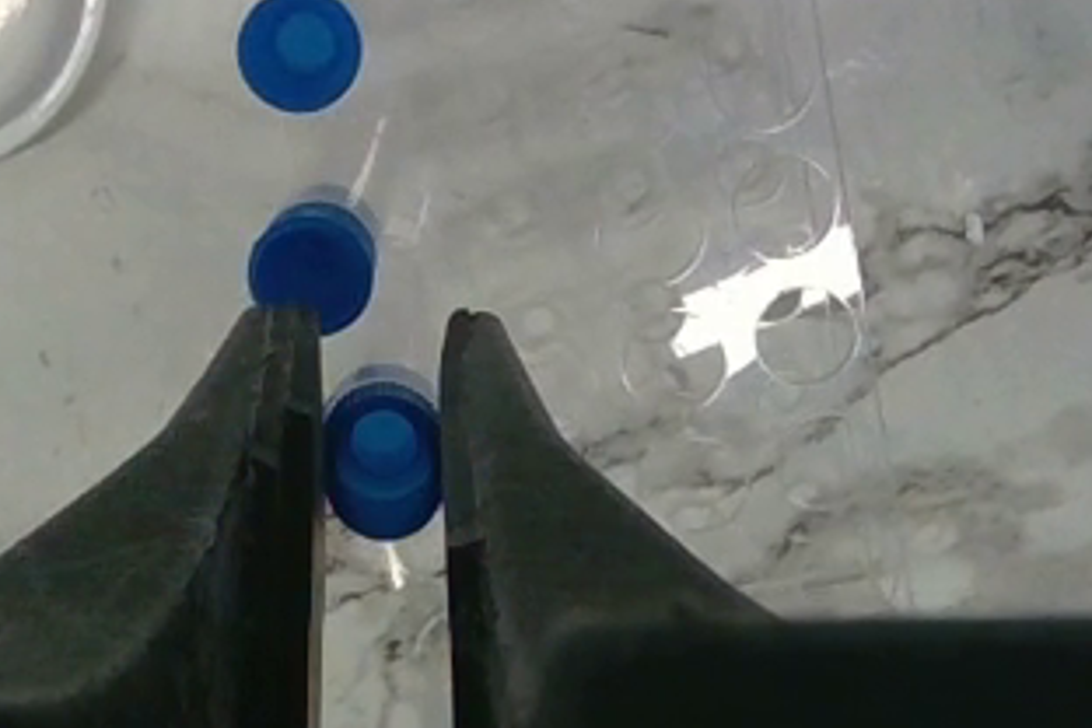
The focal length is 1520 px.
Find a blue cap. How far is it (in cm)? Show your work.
Pixel: (295, 36)
Opposite edges: (239, 50), (362, 50)
Apparent size = 362 - 239 = 123 px
Physical size ~ 1.3 cm
Depth = focal length * physical size / apparent size = 1520 * 1.3 / 123 = 16.1 cm
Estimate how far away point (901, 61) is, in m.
0.241
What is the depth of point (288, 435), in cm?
11.0
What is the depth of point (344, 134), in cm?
24.4
